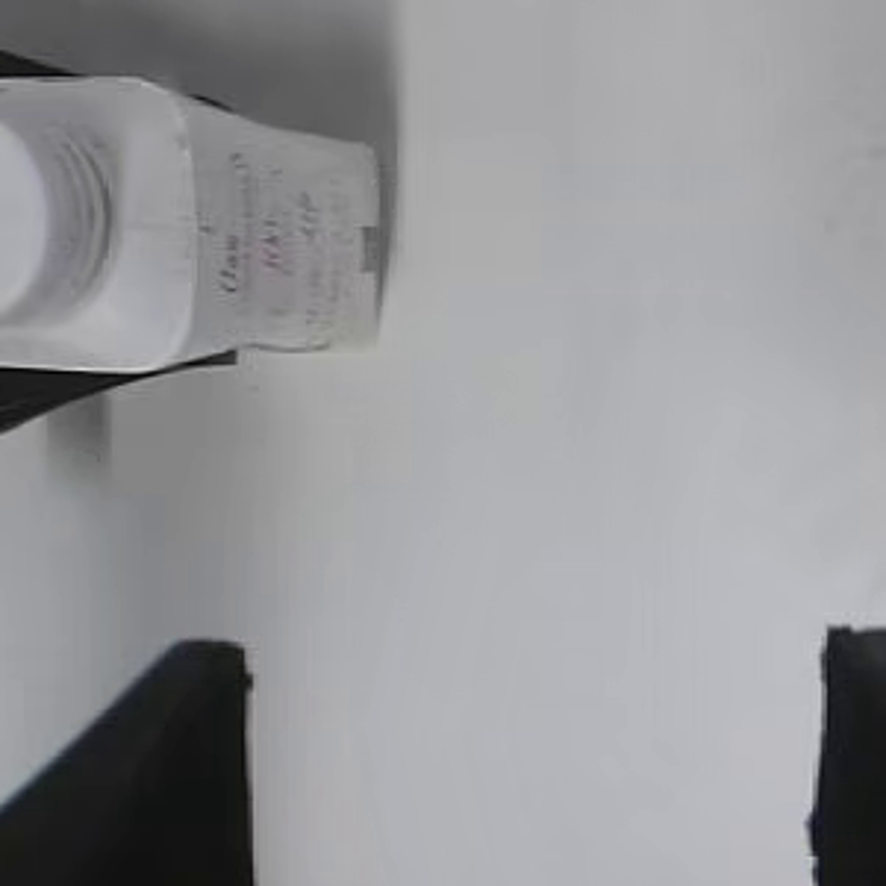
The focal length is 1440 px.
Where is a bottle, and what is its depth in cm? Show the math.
Pixel: (175, 231)
Edges: (122, 78), (122, 372)
Size in pixels = 372 - 78 = 294 px
True size: about 5.9 cm
Distance from the camera = focal length * true size / size in pixels = 1440 * 5.9 / 294 = 28.9 cm
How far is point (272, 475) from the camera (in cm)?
38.6
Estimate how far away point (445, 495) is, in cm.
36.8
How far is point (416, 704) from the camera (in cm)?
37.6
